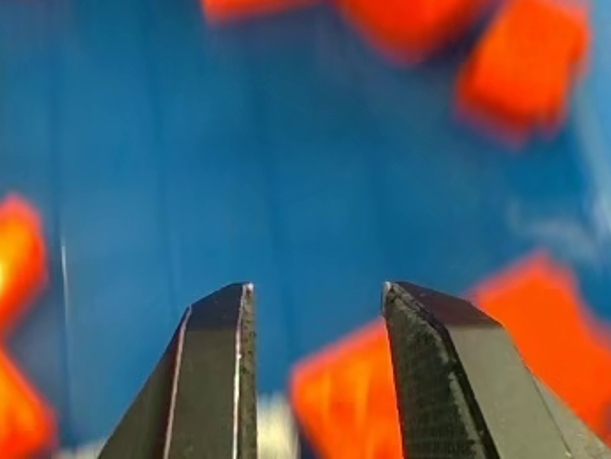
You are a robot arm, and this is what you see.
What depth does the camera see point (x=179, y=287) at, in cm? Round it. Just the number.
16
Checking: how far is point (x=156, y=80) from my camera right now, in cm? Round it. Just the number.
18
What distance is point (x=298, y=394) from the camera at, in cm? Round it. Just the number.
14
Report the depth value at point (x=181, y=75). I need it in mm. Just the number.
182
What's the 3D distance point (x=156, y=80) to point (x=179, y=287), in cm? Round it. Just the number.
6
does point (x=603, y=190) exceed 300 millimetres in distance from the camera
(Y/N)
N.
